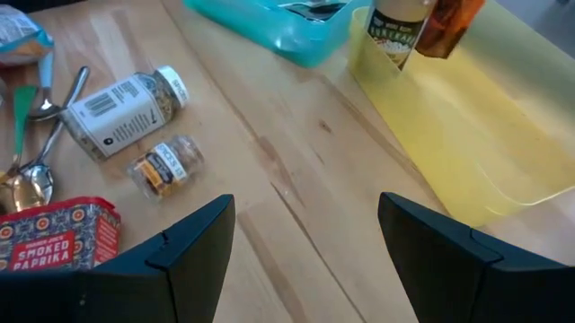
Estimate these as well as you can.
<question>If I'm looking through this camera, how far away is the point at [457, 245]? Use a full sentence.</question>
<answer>In this image, the depth of the point at [457, 245] is roughly 7.0 centimeters.</answer>
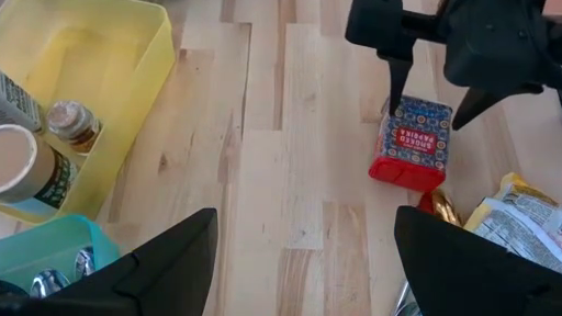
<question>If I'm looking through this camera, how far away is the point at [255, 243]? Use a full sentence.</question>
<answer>In this image, the depth of the point at [255, 243] is roughly 34.9 centimeters.</answer>
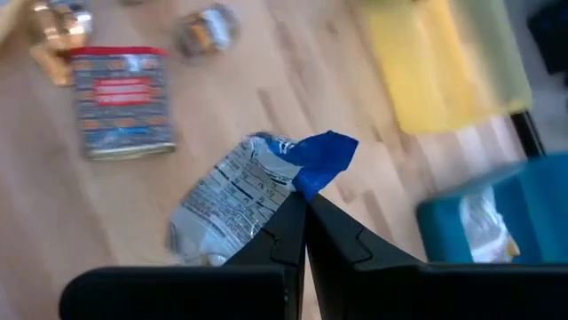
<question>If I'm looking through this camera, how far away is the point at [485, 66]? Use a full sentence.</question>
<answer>In this image, the depth of the point at [485, 66] is roughly 43.8 centimeters.</answer>
